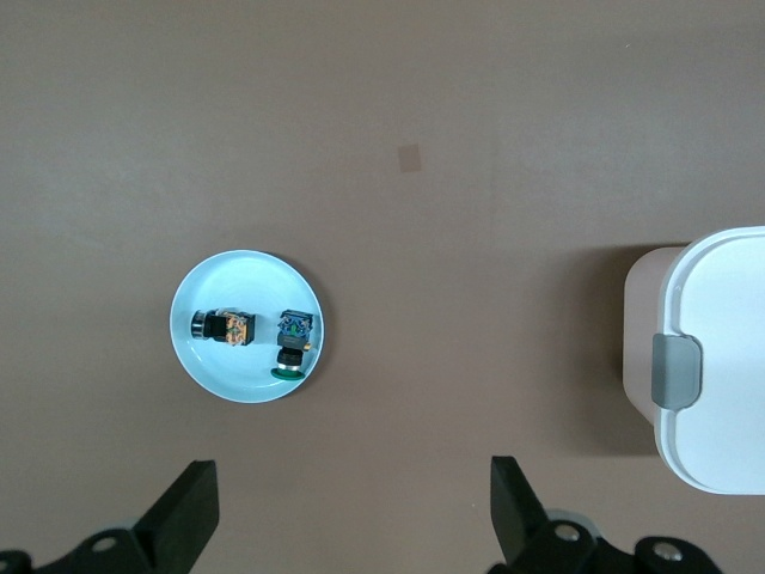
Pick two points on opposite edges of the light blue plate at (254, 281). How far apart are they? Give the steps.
True size ≈ 18.2 cm
Edge pixels: (194, 378), (299, 273)
Size in the image = √((299 − 194)² + (378 − 273)²) = 148 px
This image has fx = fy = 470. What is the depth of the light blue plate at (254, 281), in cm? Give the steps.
Distance = focal length × true size / size in the image = 470 × 18.2 / 148 = 57.8 cm
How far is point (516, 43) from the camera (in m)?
0.51
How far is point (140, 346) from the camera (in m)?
0.57
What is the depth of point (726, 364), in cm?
38.6
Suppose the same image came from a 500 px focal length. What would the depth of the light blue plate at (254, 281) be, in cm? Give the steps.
Distance = focal length × true size / size in the image = 500 × 18.2 / 148 = 61.5 cm
